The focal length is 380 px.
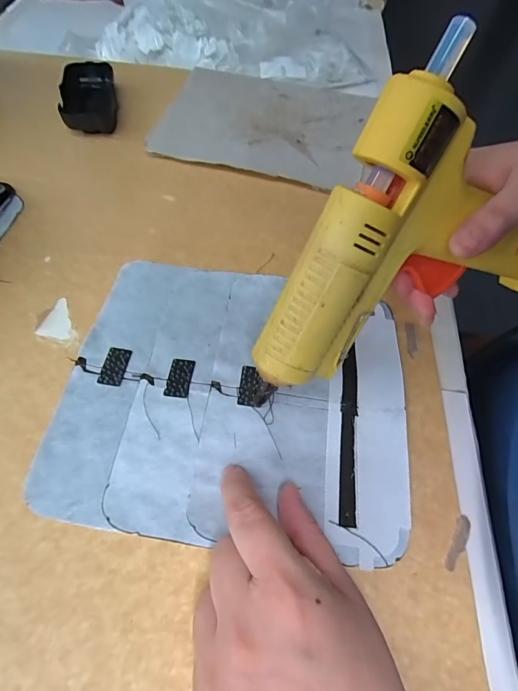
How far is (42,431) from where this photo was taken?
23.9 centimetres

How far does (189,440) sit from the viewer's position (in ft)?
0.79

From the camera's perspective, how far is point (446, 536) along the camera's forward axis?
22.2cm

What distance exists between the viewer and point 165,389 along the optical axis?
0.26 m

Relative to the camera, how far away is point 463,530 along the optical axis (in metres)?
0.22

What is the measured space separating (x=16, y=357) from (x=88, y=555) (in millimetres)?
144

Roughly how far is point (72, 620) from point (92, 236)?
0.922 feet

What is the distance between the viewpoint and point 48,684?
175 millimetres

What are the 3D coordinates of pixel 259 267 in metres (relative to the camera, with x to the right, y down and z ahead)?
(0.000, -0.066, 0.325)

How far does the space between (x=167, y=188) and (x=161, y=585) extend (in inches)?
13.10

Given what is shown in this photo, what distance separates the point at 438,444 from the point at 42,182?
0.41 meters

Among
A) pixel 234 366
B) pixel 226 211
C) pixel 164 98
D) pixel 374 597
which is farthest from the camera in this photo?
pixel 164 98

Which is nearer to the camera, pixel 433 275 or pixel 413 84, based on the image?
pixel 413 84

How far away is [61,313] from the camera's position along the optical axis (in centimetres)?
28.5

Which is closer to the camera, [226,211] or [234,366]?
[234,366]

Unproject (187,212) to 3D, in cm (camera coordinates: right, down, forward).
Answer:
(-6.7, -12.4, 35.5)

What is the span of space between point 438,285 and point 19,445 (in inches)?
11.02

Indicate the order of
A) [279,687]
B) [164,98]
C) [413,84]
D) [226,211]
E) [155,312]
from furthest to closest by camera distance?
[164,98]
[226,211]
[155,312]
[413,84]
[279,687]

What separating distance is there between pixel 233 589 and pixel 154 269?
23.7 centimetres

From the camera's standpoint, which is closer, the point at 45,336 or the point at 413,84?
the point at 413,84

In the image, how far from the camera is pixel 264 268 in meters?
0.33

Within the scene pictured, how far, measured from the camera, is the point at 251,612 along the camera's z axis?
0.15m

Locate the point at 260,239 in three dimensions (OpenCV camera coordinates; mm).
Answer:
(1, -94, 339)
